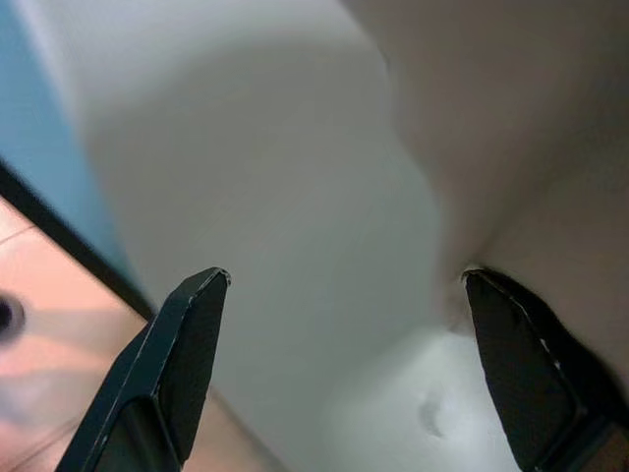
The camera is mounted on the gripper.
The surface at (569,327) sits 0.081 meters from the camera.
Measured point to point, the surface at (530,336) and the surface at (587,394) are 0.014 meters apart.
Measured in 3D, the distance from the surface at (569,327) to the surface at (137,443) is 0.083 meters.
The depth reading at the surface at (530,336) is 0.077 meters.
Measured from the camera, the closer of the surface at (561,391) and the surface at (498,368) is the surface at (561,391).
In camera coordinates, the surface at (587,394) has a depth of 0.065 meters.
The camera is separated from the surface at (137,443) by 0.065 meters.
